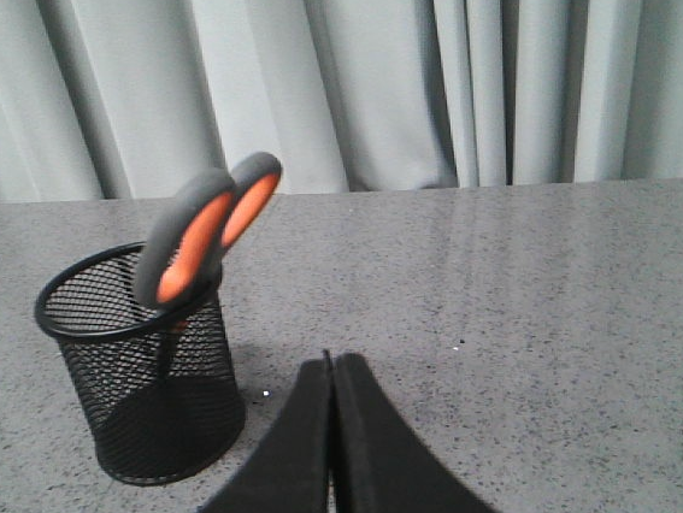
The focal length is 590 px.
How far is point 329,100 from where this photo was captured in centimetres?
60.4

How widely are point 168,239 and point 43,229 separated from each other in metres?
0.471

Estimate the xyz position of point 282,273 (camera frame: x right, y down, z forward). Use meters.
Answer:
(-0.048, 0.014, 0.476)

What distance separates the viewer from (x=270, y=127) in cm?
59.8

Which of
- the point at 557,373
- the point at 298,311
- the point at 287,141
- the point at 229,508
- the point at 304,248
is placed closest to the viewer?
the point at 229,508

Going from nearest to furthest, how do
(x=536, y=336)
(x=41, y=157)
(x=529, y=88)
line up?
(x=536, y=336) → (x=529, y=88) → (x=41, y=157)

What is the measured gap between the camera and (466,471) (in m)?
0.288

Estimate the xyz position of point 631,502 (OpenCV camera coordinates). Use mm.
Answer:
(127, 108, 265)

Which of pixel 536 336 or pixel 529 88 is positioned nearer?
pixel 536 336

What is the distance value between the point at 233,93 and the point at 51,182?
0.806ft

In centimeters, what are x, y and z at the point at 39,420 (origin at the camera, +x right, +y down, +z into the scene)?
(-17.8, 9.7, 35.1)

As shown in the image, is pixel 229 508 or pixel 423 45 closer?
pixel 229 508

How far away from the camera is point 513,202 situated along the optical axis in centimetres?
54.7

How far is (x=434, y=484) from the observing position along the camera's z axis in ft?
0.234

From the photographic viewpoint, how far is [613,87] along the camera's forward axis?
0.539 metres

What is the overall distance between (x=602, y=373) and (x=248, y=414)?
0.201 meters

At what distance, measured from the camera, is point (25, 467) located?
12.53 inches

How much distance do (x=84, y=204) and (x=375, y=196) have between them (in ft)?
1.072

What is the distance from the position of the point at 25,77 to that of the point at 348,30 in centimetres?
33.7

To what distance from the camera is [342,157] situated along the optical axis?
63.1 centimetres

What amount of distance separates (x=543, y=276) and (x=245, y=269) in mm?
235

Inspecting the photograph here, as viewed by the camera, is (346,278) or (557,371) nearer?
(557,371)

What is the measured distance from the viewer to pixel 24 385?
381 millimetres
